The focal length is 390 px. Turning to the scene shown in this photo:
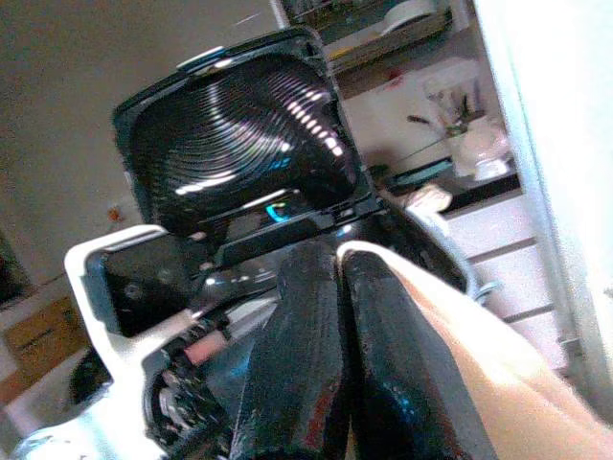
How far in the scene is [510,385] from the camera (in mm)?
89

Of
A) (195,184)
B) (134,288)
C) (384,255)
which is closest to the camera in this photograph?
(384,255)

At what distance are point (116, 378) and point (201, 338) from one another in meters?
0.04

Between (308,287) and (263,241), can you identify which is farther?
(263,241)

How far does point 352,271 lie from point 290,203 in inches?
24.23

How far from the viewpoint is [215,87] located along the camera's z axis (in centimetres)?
77.0

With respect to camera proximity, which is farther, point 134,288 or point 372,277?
point 134,288

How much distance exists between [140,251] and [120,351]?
44mm

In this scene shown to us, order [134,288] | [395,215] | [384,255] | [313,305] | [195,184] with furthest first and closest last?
[195,184]
[395,215]
[134,288]
[384,255]
[313,305]

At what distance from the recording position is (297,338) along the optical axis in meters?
0.06

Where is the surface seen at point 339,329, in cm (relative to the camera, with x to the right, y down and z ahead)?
(0.6, 1.7, 6.5)

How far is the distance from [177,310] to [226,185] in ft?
1.97

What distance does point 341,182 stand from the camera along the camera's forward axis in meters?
0.62

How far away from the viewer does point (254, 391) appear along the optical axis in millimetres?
60

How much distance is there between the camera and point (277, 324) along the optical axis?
0.07 metres

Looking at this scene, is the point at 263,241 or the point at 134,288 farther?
the point at 263,241

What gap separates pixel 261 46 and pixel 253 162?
0.23 metres

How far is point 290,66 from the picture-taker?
741 mm

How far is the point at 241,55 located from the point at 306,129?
0.21 metres

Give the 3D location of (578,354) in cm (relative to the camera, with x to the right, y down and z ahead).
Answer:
(28.9, 13.5, 40.5)

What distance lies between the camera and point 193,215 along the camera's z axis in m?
0.81

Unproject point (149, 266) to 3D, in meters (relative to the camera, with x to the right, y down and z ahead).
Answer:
(-0.073, 0.019, 0.181)

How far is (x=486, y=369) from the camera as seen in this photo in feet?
0.30
